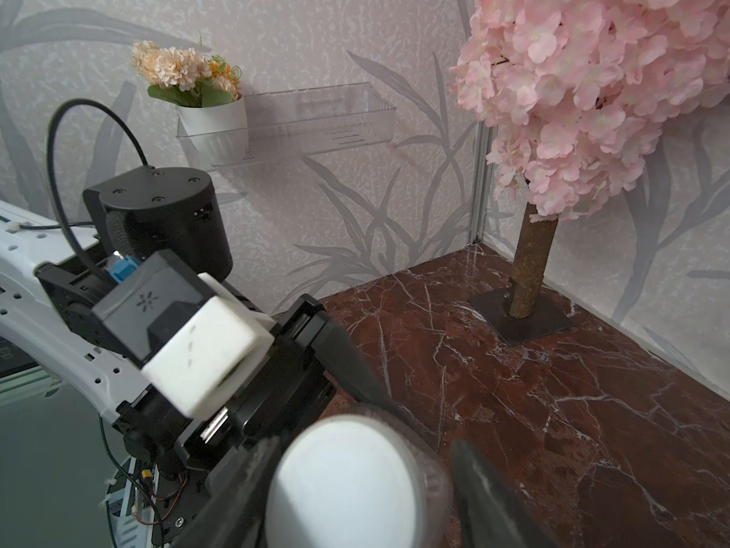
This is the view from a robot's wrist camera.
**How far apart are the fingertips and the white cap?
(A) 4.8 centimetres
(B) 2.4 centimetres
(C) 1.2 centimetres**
(B)

